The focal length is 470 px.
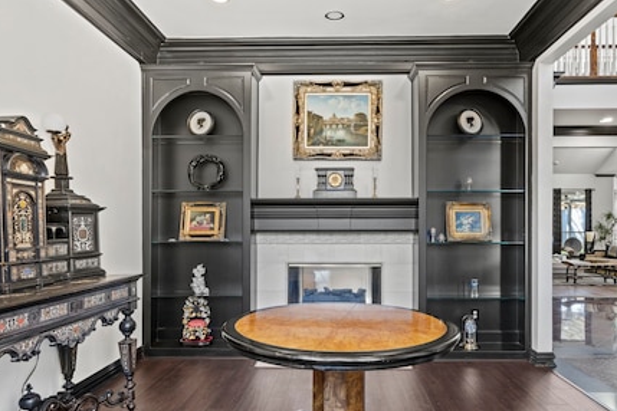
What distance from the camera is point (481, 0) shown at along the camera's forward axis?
352 cm

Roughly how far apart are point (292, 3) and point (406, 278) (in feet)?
8.34

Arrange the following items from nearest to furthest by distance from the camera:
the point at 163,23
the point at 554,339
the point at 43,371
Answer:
1. the point at 43,371
2. the point at 163,23
3. the point at 554,339

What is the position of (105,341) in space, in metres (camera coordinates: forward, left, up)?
(3.60, 1.55, -1.05)

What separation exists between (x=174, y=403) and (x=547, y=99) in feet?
12.6

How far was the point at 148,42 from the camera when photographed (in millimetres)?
4198

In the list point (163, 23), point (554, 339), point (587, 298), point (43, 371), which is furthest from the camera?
point (587, 298)

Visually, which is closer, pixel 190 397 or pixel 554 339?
pixel 190 397

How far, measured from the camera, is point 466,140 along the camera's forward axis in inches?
172

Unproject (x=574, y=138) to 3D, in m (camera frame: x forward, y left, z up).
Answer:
(8.71, -5.10, 1.27)

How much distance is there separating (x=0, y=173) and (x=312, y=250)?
2676 millimetres

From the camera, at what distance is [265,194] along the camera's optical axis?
459 cm

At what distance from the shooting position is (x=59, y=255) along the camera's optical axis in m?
2.63

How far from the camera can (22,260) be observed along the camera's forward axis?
2.30 m

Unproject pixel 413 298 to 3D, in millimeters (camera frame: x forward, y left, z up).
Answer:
(4246, -984, -868)

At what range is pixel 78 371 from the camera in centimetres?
323

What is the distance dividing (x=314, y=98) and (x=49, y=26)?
2.24 m

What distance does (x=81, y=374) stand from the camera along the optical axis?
3.26m

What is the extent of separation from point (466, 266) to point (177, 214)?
281 cm

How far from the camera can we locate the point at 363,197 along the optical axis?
14.5 ft

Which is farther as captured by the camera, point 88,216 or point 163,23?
point 163,23

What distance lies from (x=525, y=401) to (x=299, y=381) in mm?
1622

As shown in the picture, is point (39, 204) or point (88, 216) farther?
point (88, 216)
